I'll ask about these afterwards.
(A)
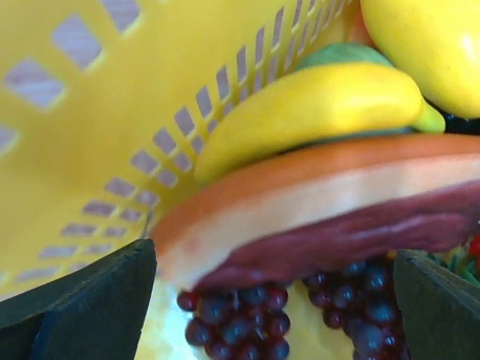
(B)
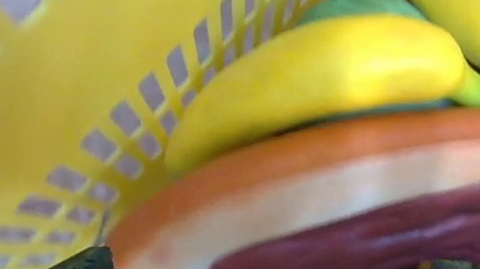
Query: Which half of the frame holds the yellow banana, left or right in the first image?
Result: Right
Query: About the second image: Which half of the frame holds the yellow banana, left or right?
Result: Right
